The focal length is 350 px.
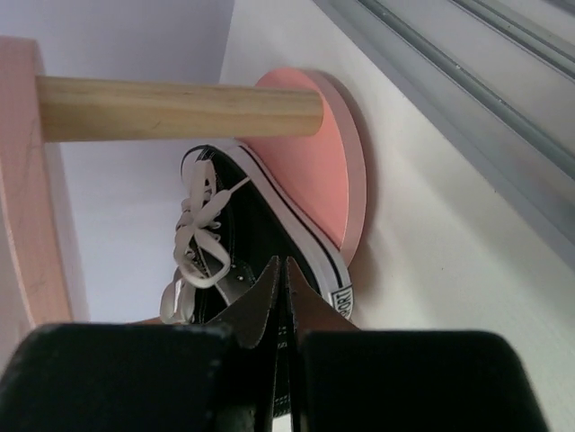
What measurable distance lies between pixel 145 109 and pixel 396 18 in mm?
158

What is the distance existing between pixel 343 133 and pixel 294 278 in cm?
13.3

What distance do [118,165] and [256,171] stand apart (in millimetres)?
331

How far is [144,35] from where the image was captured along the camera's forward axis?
0.407 metres

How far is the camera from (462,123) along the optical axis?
18.2 centimetres

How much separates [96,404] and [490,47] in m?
0.202

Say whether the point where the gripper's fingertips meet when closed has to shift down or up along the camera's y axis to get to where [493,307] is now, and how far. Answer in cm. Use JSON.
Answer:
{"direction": "down", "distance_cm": 2.8}

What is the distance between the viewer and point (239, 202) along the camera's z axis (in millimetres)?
265

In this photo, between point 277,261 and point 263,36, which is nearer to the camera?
point 277,261

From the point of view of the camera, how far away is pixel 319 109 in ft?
0.723

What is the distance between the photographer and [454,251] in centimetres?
19.1

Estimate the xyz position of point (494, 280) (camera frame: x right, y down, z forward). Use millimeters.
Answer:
(102, 32, 173)

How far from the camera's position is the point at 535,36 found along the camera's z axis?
151 mm

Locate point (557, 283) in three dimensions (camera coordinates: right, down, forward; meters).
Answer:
(0.116, 0.029, 0.150)

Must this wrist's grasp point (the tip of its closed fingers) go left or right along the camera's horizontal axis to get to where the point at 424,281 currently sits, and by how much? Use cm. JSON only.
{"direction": "right", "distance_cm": 8.4}

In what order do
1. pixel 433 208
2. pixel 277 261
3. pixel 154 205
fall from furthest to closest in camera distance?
pixel 154 205 > pixel 433 208 > pixel 277 261

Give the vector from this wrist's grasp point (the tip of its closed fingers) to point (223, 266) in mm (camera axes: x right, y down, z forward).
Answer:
(-41, 16, 85)

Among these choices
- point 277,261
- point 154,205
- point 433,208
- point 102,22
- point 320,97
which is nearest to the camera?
point 277,261

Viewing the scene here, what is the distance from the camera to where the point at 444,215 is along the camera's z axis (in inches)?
7.62

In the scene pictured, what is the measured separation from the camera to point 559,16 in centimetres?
14.3

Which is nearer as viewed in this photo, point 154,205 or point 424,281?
point 424,281

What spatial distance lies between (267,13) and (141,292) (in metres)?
0.684

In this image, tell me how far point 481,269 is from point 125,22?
0.430 m

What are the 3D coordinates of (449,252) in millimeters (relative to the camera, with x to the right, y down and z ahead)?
(89, 20, 193)

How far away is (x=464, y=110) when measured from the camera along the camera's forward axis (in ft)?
0.592

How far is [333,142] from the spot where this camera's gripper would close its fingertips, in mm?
101
